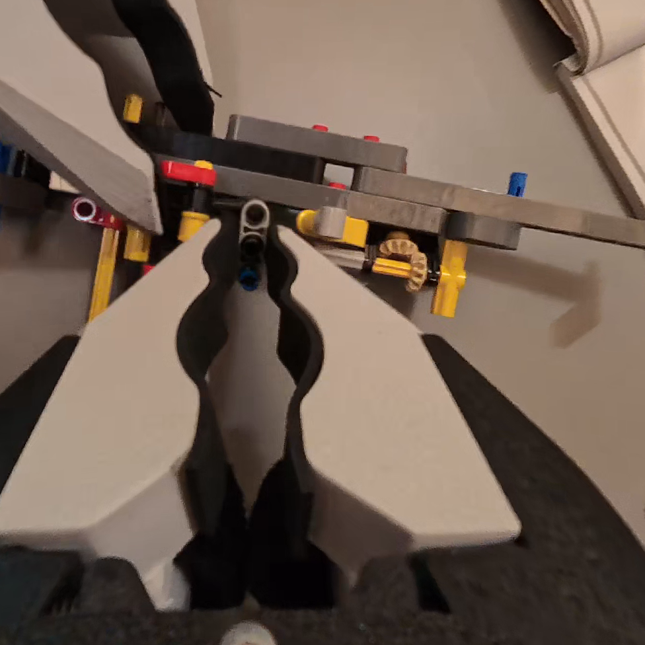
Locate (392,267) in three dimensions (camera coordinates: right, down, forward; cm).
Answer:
(2.0, -1.8, 16.5)

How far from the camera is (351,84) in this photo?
0.184 m

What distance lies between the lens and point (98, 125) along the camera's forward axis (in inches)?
4.38

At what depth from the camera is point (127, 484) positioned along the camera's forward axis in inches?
2.68

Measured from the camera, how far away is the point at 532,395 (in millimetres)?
203

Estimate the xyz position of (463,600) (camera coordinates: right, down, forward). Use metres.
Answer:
(0.014, 0.029, 0.062)

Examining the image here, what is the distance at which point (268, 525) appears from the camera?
17.0cm

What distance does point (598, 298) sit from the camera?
0.699 feet

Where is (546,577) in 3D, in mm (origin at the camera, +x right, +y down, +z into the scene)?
(24, 28, 65)

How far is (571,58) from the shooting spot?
207 mm

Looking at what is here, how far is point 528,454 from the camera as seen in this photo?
79 mm

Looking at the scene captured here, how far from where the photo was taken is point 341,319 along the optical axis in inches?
3.95
